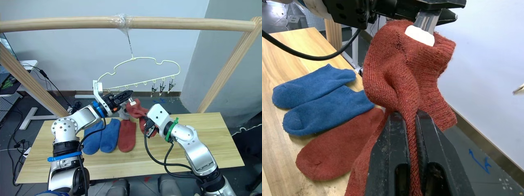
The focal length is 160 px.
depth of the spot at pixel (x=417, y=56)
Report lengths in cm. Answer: 10.8
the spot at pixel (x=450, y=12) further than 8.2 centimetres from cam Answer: Yes.
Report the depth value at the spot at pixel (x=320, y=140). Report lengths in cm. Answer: 26.8
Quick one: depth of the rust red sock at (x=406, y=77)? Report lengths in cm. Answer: 10.4
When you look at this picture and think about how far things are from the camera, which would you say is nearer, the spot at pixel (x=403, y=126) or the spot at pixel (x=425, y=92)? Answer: spot at pixel (x=403, y=126)
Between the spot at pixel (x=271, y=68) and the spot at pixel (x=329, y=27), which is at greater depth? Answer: spot at pixel (x=329, y=27)
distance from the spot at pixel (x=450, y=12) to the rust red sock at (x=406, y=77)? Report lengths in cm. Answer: 10.0
